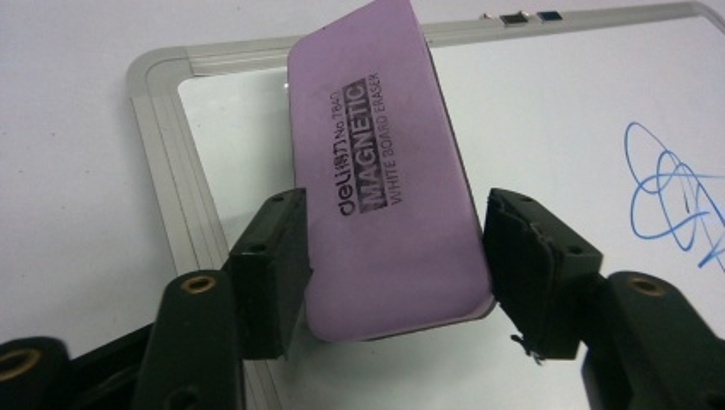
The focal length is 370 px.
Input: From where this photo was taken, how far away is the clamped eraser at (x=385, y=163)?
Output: It's roughly 10.3 cm from the lens.
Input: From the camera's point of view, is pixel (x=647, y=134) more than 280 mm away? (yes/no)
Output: No
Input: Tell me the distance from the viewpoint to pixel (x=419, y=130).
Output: Roughly 10.3 cm from the viewpoint.
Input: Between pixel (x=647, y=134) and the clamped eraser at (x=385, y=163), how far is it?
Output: Estimated: 19.9 cm.
